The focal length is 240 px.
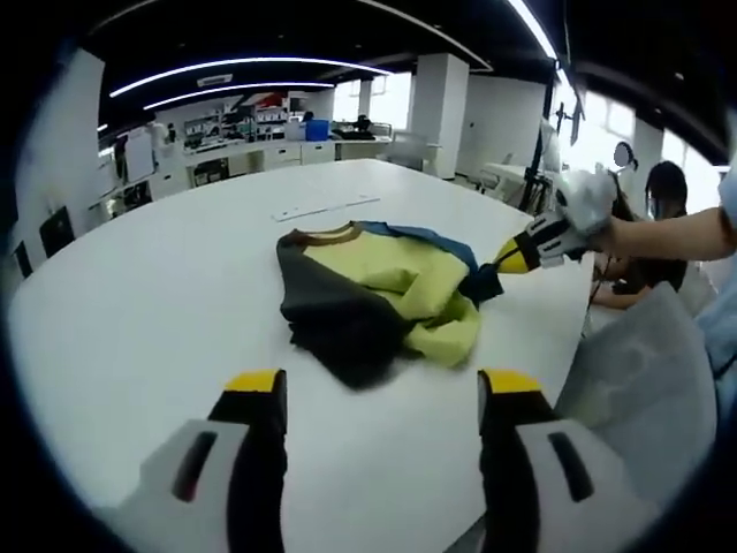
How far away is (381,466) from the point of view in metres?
0.145

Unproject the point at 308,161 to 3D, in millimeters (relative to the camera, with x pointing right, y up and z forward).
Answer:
(-734, 1113, 2245)

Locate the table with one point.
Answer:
[151, 298]

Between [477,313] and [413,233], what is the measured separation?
0.195 meters

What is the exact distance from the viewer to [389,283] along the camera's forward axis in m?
0.272

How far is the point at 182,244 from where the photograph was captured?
384 mm

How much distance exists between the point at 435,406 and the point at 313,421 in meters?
0.110

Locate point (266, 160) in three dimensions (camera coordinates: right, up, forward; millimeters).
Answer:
(-1076, 1044, 1967)

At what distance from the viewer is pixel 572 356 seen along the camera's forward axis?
0.771 ft

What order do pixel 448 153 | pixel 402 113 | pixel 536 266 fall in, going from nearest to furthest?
pixel 536 266
pixel 448 153
pixel 402 113

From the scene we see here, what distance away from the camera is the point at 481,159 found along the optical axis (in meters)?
4.386

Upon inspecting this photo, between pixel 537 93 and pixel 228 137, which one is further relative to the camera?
pixel 228 137

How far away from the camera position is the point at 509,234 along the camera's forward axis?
547mm

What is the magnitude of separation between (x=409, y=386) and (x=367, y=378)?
0.132 ft

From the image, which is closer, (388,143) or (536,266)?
(536,266)

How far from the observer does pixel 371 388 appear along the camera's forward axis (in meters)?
0.207

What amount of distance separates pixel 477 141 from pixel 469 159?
46.5 cm

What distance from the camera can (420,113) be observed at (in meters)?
3.844
